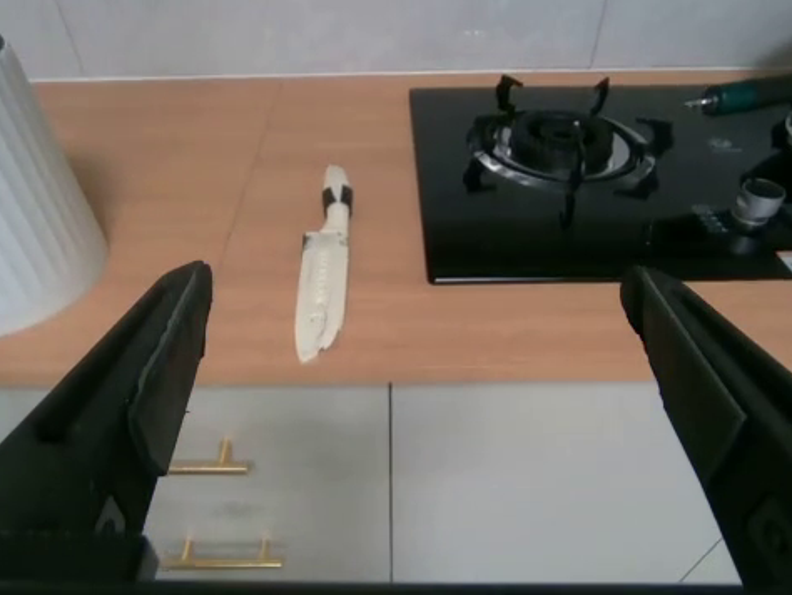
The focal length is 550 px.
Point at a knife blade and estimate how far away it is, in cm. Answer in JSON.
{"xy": [324, 244], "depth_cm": 48.7}
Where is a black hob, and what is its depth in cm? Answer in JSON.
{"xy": [588, 183], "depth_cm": 56.0}
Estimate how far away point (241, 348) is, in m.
0.417
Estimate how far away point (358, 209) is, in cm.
53.1
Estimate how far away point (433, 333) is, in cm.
42.2
